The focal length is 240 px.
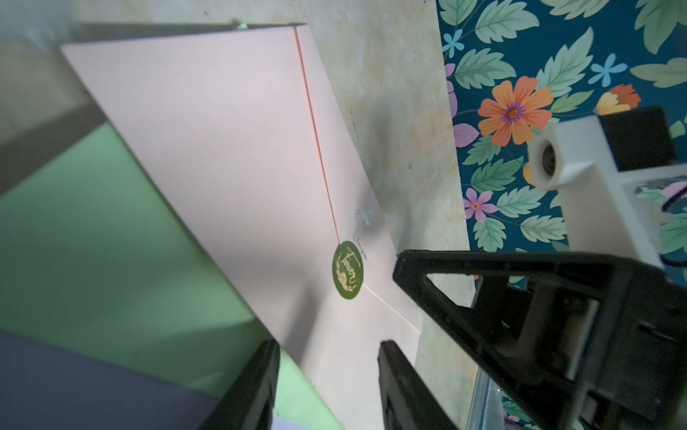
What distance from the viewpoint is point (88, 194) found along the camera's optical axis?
2.43 inches

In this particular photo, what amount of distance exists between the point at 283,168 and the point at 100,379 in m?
0.08

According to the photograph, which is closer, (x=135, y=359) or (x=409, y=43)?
(x=135, y=359)

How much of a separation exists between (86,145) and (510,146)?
1.546 feet

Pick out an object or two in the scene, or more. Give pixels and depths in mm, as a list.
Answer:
- round green seal sticker [347,270]: 145 mm
- green envelope [92,242]: 62 mm

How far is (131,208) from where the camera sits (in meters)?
0.07

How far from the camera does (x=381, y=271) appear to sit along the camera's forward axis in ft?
0.57

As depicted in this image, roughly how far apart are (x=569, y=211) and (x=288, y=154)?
146 millimetres

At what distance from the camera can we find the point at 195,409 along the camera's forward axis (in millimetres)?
79

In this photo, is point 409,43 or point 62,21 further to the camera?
point 409,43

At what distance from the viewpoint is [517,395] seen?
0.314 ft

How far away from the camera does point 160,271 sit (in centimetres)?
7.3

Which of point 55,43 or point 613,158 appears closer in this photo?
point 55,43

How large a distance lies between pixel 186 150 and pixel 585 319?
0.496 ft

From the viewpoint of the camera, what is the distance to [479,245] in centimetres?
45.6

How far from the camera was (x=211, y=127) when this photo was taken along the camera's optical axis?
8.4 centimetres

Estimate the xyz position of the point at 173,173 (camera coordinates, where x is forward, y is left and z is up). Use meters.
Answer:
(0.074, 0.050, 0.012)

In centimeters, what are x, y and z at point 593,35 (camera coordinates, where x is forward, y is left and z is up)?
(28.7, -31.2, 20.3)
